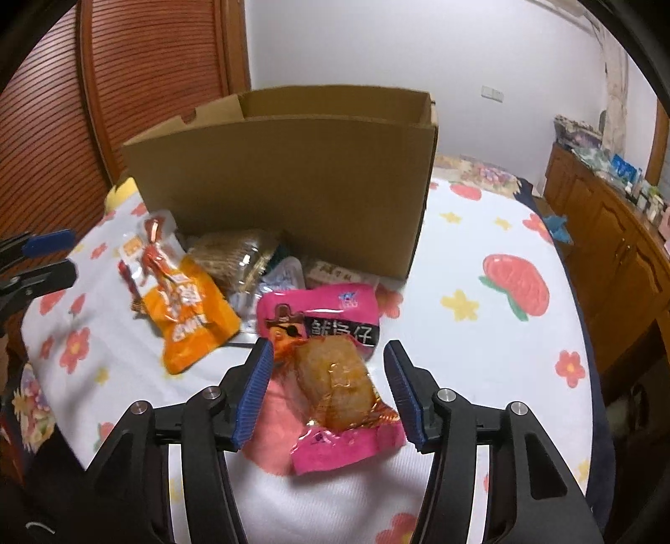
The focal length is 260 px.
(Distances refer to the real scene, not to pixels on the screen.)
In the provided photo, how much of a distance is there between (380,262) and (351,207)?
0.05 meters

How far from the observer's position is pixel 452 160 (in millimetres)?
1090

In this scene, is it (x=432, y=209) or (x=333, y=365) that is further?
(x=432, y=209)

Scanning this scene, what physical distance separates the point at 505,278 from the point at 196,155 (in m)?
0.28

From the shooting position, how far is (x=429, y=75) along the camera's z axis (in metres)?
1.31

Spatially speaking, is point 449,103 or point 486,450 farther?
point 449,103

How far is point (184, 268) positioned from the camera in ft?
0.59

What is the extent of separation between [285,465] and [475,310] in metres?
0.17

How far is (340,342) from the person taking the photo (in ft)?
0.43

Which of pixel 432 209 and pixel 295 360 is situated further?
pixel 432 209

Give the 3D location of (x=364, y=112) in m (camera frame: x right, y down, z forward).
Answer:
(0.049, -0.229, 0.304)

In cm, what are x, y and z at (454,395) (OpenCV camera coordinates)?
(4.1, 3.9, 7.1)

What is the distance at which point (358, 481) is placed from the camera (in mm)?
102

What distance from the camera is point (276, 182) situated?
16.6 centimetres

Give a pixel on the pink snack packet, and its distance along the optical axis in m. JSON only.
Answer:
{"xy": [331, 373], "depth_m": 0.116}

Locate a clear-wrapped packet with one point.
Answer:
(235,260)

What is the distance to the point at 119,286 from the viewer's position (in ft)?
0.68

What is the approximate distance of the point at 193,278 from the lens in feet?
0.57

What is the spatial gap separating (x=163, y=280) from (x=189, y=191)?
84mm
